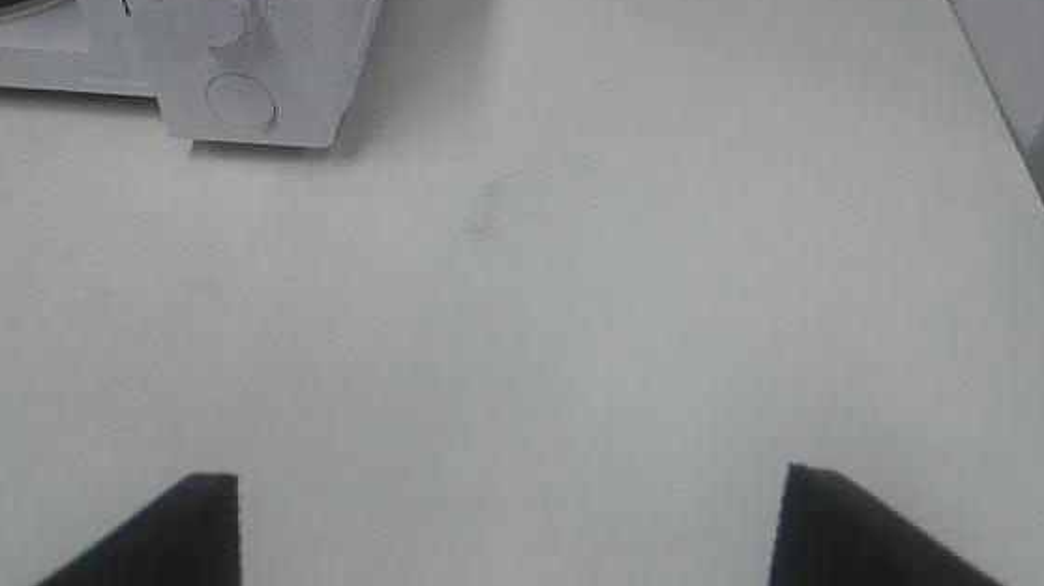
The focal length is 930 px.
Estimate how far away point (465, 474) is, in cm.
40.2
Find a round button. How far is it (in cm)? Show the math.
Pixel: (238, 98)
Endpoints: (208, 101), (272, 101)
Apparent span = 272 - 208 = 64 px
Real span ≈ 3.5 cm
Distance = focal length * real span / apparent span = 930 * 3.5 / 64 = 50.9 cm
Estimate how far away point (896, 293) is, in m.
0.480
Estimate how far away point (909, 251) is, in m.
0.500
